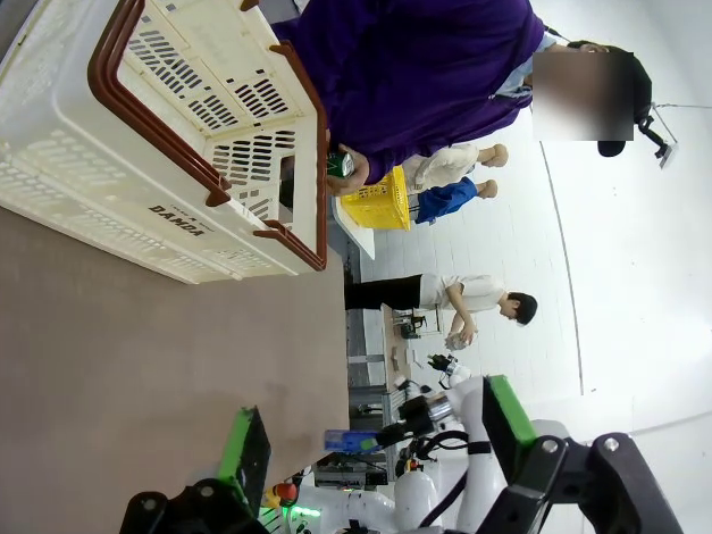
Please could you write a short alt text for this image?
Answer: Sideways view from a robot gripper of a basket on a table, with people and robot arms nearby.
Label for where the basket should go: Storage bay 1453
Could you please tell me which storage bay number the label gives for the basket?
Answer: The label gives storage bay 1453.
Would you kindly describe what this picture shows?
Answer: A sideways view of a workspace shows a person in a purple top reaching by a cream basket on a table, with robot arms, mannequins and another person in the background.
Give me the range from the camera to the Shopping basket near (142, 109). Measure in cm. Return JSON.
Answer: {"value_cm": 17.8}
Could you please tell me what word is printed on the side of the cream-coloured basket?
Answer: DAMOA
